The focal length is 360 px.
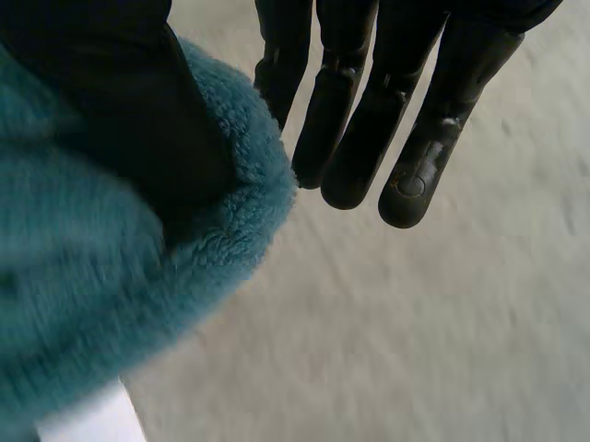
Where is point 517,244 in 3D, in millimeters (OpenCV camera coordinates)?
(287, 34, 458)

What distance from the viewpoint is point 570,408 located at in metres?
0.420

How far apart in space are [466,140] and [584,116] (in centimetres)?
16.1

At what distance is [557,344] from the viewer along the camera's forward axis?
43.4 centimetres

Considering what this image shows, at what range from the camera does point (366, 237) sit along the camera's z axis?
1.544 ft

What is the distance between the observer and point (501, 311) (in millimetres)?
444

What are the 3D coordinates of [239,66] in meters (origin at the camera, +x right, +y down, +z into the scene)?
(-0.076, -0.220, 0.526)

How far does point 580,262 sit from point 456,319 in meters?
0.172

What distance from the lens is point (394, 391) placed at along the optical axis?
1.426 ft

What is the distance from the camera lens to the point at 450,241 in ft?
1.521

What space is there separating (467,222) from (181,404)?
0.428 m

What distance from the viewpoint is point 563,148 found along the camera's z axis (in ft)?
1.568

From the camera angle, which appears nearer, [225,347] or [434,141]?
[434,141]

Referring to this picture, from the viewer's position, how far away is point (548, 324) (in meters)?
0.438

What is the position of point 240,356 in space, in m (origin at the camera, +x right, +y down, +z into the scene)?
(-0.064, 0.173, 0.452)

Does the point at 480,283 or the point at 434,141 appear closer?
the point at 434,141

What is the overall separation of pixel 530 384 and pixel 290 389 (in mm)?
285

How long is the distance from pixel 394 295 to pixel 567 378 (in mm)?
221

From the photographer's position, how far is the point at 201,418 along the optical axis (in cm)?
44.1

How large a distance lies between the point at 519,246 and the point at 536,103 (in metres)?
0.201

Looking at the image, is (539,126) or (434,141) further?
(539,126)
